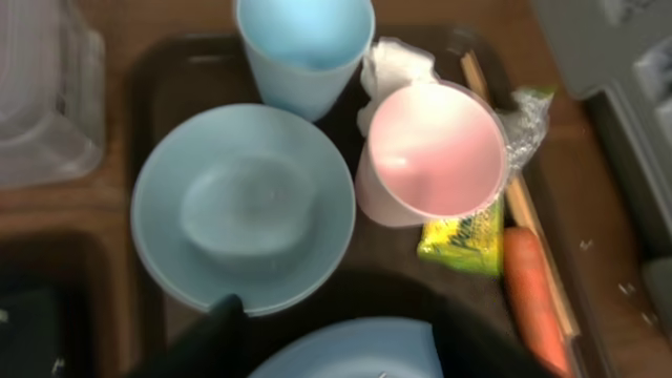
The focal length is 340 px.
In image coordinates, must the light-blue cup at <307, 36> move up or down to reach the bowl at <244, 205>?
Down

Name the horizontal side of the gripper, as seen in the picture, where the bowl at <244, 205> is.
Left

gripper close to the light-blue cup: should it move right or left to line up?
Left

